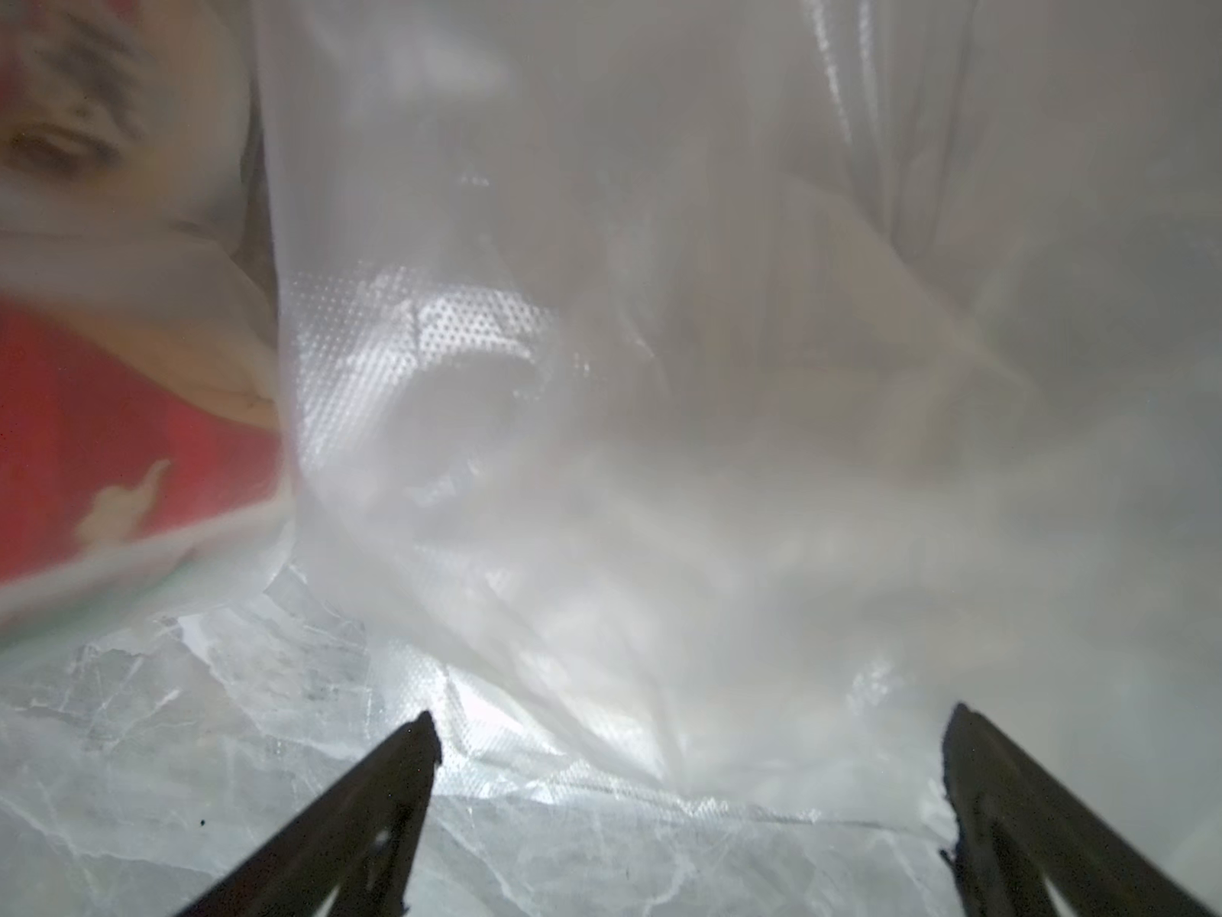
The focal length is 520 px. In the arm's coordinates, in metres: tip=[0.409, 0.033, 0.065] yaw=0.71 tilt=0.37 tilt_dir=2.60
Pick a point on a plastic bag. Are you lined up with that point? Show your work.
Plastic bag: at (816, 371)
Going straight down, the gripper lands at: (704, 623)
Offset right in the picture ≈ 0.029 m
Offset up in the picture ≈ 0.067 m
Picture right, in the arm's axes = (cos(yaw), sin(yaw)) = (cos(0.71), sin(0.71)) = (0.758, 0.652)
Picture up, in the arm's axes = (-sin(yaw), cos(yaw)) = (-0.652, 0.758)
Move = offset right * picture right + offset up * picture up = 0.029 * (0.758, 0.652) + 0.067 * (-0.652, 0.758) = (-0.022, 0.070) m
Goal = tip + move = (0.409, 0.033) + (-0.022, 0.070) = (0.387, 0.103) m
Length of the move = sqrt((-0.022)^2 + 0.070^2) = 0.073 m
Lined up (within 0.02 m)? 0.073 >= 0.02, so no
